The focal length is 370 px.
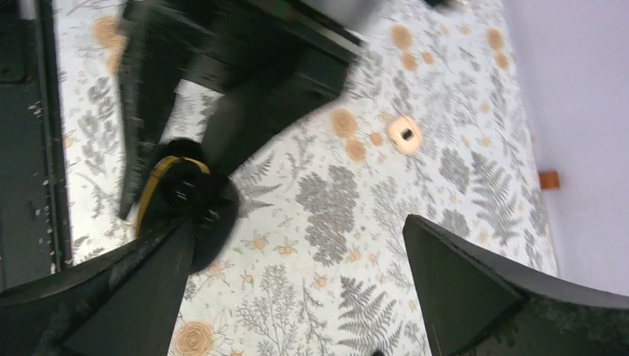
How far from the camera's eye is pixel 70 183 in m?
0.376

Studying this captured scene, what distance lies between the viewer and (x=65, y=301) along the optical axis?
0.068 m

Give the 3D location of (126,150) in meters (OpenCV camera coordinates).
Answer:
(-0.083, -0.012, 0.161)

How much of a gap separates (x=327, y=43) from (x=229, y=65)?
0.050 m

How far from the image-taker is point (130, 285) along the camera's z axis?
0.304ft

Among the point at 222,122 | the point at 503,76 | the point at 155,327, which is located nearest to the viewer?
the point at 155,327

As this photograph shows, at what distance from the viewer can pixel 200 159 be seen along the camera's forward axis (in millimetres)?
166

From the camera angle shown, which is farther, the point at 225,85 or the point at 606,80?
the point at 606,80

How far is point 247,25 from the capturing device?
12.3 centimetres

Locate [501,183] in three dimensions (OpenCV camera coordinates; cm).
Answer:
(30.5, 0.9, 61.6)

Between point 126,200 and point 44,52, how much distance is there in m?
0.325

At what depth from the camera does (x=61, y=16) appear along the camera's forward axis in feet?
1.294

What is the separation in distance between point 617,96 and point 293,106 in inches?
24.39

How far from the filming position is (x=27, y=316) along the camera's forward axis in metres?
0.058

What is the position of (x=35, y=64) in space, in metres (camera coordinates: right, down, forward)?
(-0.294, -0.119, 0.377)

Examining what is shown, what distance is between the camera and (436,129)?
57.8cm

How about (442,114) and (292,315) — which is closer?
(292,315)

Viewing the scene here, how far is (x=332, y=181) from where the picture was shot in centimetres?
49.6

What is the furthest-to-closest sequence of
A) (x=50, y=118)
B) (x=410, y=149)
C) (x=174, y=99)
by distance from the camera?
(x=410, y=149)
(x=50, y=118)
(x=174, y=99)

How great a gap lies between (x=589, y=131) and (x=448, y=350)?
0.639 metres

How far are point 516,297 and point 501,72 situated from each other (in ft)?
2.230

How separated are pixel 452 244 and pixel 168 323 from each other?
9.2cm

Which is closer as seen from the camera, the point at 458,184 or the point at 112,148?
the point at 112,148
